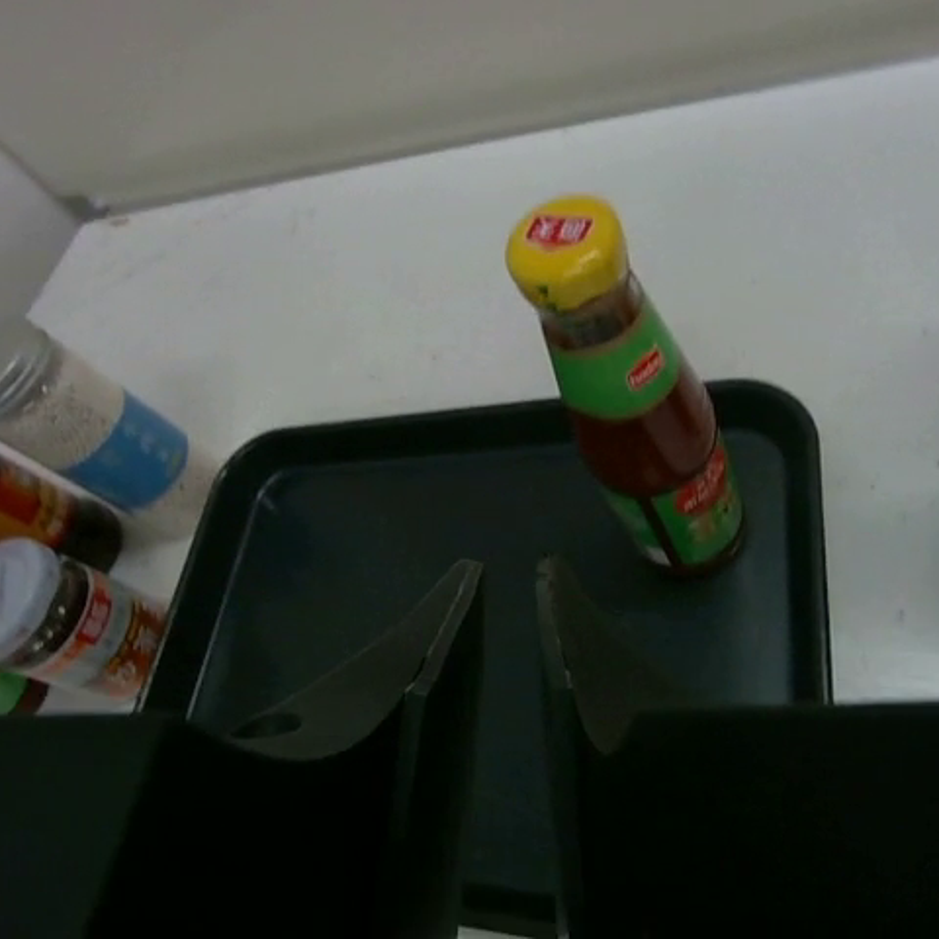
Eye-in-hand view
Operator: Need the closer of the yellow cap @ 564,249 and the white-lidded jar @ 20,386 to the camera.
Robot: The yellow cap.
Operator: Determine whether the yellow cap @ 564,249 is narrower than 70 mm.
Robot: Yes.
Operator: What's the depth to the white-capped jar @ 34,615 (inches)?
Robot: 14 in.
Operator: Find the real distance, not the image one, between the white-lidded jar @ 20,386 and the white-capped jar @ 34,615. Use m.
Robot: 0.11 m.
